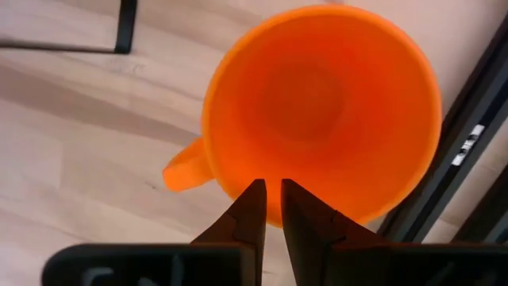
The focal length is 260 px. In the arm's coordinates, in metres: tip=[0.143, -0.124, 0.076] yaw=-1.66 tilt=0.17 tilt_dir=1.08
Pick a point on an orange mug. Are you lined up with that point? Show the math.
Orange mug: pixel (321, 118)
Where the gripper would land: (284, 142)
Gap right in the image ≈ 0.025 m
Gap up in the image ≈ 0.015 m
Image right, in the arm's axes = (cos(yaw), sin(yaw)) = (cos(-1.66), sin(-1.66)) = (-0.089, -0.996)
Image up, in the arm's axes = (-sin(yaw), cos(yaw)) = (0.996, -0.089)
Move = gap right × image right + gap up × image up = 0.025 × (-0.089, -0.996) + 0.015 × (0.996, -0.089) = (0.013, -0.026) m
Target = tip + move = (0.143, -0.124) + (0.013, -0.026) = (0.156, -0.150) m
Distance to move = √(0.013² + (-0.026)²) = 0.029 m
Lined up (within 0.02 m)? 0.029 ≥ 0.02, so no
